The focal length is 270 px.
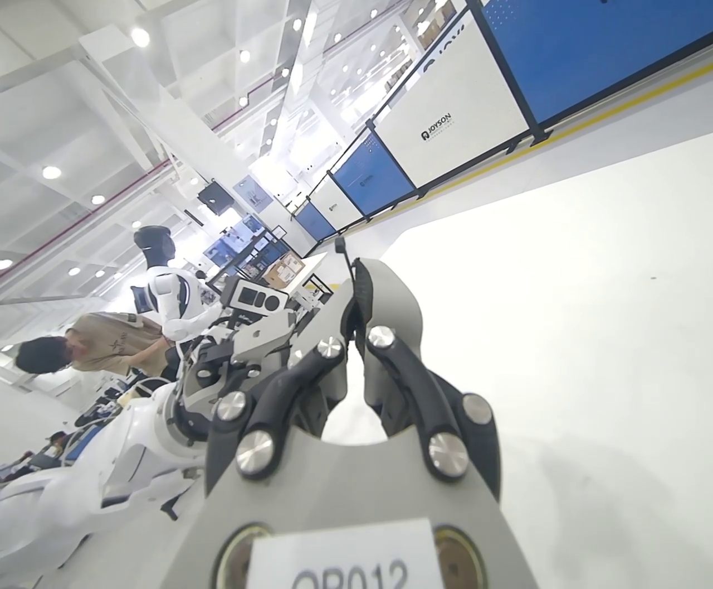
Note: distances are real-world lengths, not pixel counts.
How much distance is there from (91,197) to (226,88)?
10.716 feet

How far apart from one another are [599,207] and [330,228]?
4.783m

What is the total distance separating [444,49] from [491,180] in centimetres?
108.8

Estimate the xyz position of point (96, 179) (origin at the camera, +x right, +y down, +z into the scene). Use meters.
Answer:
(-4.789, -1.909, 4.443)

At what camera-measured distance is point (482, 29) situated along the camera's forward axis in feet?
5.761

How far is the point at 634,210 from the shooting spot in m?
0.279

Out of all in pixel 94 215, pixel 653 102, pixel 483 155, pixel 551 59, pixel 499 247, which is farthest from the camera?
pixel 94 215

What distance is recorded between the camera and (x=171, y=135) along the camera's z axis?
385.1 centimetres

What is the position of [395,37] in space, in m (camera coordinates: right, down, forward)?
(0.742, -5.236, 5.253)

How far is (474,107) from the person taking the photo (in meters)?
2.132

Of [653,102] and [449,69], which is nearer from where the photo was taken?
[653,102]

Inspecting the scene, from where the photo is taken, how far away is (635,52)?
4.715ft

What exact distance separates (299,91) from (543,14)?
4997 mm

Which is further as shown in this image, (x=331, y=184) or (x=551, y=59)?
(x=331, y=184)

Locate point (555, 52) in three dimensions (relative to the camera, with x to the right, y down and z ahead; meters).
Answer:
(1.280, -1.527, 1.630)

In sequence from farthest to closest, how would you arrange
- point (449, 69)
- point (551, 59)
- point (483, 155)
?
point (483, 155) > point (449, 69) > point (551, 59)

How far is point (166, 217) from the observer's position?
17.331ft

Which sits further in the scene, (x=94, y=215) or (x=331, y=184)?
(x=94, y=215)

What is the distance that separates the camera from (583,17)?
57.24 inches

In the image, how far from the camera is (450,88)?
213.2 cm

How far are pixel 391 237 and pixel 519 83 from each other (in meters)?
1.574

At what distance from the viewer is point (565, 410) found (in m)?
0.196

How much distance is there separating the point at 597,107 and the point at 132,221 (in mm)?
7161
